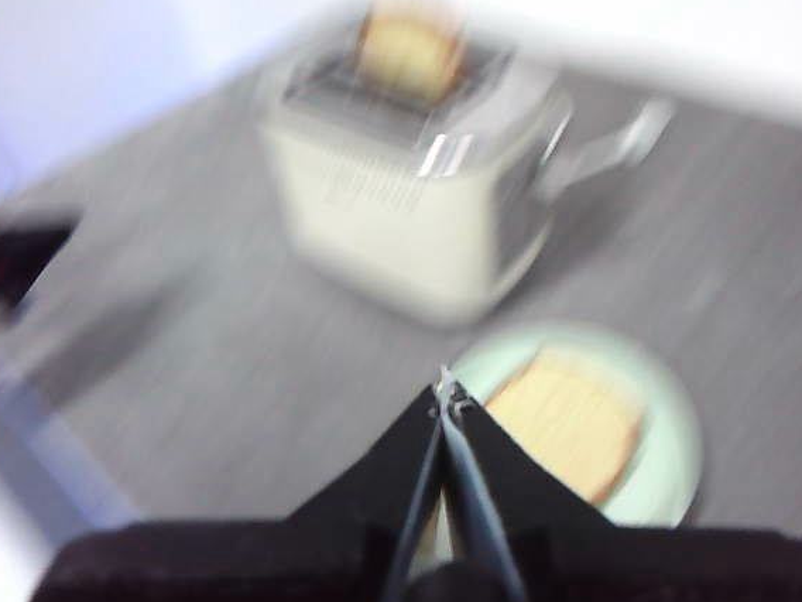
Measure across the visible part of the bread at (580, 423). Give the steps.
Actual size ≈ 10.5 cm
Edges: (525, 368), (625, 468)
Size in pixels = sqrt((625 - 525)^2 + (468 - 368)^2) = 141 px
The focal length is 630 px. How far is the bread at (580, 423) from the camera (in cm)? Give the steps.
Depth = focal length * actual size / size in pixels = 630 * 10.5 / 141 = 46.9 cm
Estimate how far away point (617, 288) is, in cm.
59.8
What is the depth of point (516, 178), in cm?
50.5
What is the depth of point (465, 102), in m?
0.49
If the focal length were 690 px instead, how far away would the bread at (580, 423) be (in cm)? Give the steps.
Depth = focal length * actual size / size in pixels = 690 * 10.5 / 141 = 51.4 cm
